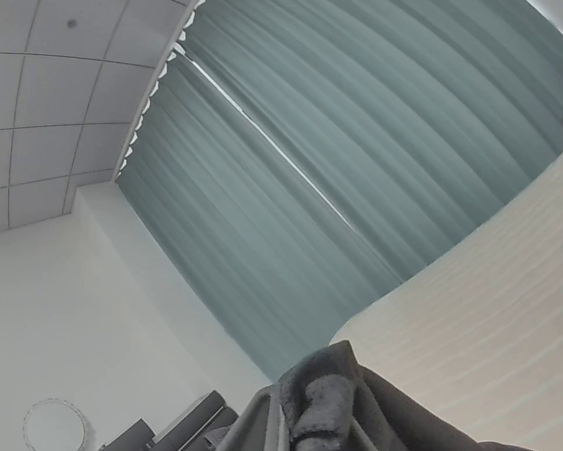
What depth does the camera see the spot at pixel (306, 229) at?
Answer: I'd say 2.06 m.
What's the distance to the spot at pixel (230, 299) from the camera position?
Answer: The spot at pixel (230, 299) sits about 2.60 m away.
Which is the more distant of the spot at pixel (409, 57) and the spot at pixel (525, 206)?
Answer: The spot at pixel (409, 57) is the more distant one.
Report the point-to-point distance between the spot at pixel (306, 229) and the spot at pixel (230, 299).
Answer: It comes to 1.04 m.
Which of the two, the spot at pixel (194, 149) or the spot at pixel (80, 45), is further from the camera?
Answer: The spot at pixel (194, 149) is the more distant one.
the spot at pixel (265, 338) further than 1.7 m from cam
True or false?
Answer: true
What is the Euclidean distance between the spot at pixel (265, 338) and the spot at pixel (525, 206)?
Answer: Roughly 2.18 m in a straight line.
